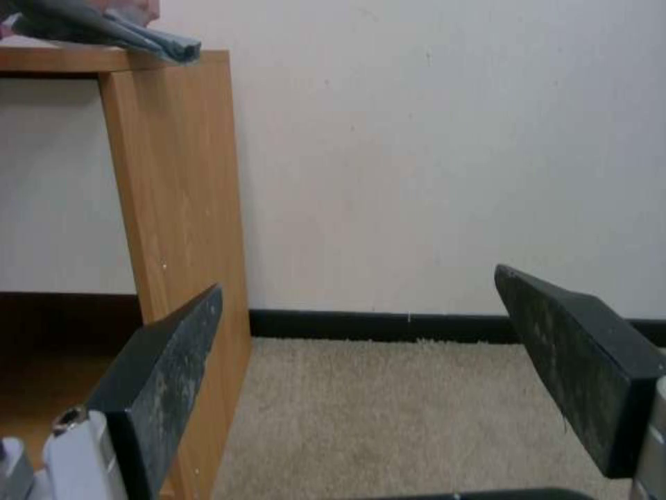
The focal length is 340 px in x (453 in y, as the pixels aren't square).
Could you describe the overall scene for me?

A piece of wood-toned furniture with an open front stands on the left, beside a plain pale wall with a dark baseboard. The floor is covered in beige carpet. Two dark gripper fingers reach in from the left and right edges.

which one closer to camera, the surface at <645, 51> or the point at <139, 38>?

the point at <139, 38>

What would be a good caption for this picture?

A robot gripper's view of a quiet carpeted corner beside a wooden shelf unit.

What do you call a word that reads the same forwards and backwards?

A palindrome

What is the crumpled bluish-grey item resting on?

It is resting on top of the wooden furniture at the left.

